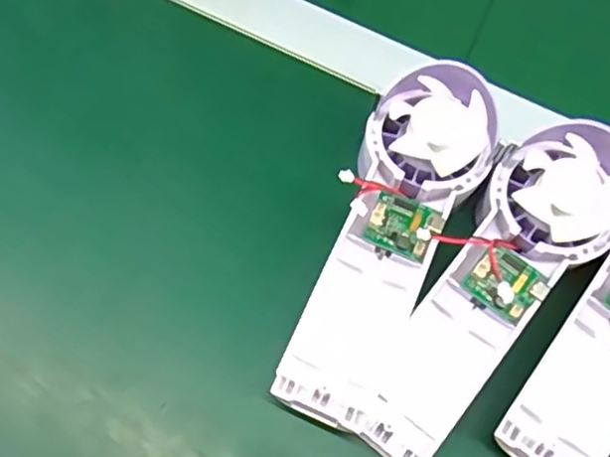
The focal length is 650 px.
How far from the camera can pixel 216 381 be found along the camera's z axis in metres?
0.320

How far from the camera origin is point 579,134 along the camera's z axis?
30.2 cm

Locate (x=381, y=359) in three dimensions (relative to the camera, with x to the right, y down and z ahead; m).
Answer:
(0.034, 0.058, 0.288)

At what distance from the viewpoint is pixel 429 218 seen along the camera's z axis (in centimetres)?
30.3

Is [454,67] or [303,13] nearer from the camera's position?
[454,67]

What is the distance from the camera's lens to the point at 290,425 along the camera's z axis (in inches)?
12.19

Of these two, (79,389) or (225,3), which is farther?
(225,3)

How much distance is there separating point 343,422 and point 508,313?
0.090 metres

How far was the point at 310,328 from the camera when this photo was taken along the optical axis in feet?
0.928

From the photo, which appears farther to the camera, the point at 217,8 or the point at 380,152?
the point at 217,8

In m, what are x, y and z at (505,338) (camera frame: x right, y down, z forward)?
(0.091, 0.050, 0.297)

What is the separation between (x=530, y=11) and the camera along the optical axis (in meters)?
1.047

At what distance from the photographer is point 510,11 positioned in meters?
1.047

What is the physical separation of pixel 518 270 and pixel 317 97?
0.169m

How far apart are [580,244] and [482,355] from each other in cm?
7.1

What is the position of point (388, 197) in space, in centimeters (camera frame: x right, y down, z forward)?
(4.0, -1.5, 30.8)

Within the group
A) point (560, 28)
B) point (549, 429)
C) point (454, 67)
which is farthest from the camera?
point (560, 28)

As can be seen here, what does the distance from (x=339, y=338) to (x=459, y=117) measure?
12.0 cm

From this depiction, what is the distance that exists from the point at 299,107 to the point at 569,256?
18.5cm

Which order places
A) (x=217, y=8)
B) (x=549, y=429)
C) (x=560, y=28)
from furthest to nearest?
(x=560, y=28), (x=217, y=8), (x=549, y=429)

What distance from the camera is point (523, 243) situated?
31.4cm

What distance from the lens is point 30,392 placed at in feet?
0.932

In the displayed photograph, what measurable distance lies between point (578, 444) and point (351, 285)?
4.60 inches
